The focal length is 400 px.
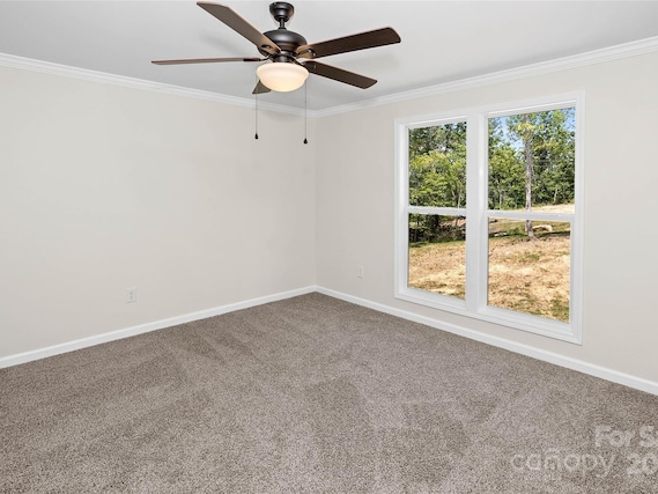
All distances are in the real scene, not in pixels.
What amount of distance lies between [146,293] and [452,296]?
2958 mm

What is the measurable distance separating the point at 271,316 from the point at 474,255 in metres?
2.13

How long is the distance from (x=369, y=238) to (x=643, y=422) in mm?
2824

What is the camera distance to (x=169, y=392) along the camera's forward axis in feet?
8.78

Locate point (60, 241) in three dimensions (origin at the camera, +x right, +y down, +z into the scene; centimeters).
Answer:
(-216, -5, 331)

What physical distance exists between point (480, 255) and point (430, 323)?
85 cm

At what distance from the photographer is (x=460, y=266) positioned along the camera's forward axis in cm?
400

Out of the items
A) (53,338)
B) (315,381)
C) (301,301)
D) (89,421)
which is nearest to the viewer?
(89,421)

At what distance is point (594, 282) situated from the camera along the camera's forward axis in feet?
9.05

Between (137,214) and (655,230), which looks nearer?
(655,230)

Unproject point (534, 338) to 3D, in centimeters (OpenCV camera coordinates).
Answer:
(164, 73, 312)

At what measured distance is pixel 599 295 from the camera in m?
2.74

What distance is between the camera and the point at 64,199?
3299mm

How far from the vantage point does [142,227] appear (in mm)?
3743

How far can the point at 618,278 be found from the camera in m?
2.65

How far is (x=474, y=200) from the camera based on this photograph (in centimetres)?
346

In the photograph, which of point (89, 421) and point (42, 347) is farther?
point (42, 347)

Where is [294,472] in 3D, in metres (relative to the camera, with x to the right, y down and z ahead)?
(-0.16, 1.06, 1.89)

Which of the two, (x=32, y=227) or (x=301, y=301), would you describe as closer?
(x=32, y=227)

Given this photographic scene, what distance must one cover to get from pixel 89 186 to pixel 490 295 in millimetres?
3622

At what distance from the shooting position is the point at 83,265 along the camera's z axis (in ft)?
11.3

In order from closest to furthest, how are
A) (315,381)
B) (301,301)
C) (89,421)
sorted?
(89,421)
(315,381)
(301,301)

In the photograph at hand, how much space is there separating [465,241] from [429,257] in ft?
1.96
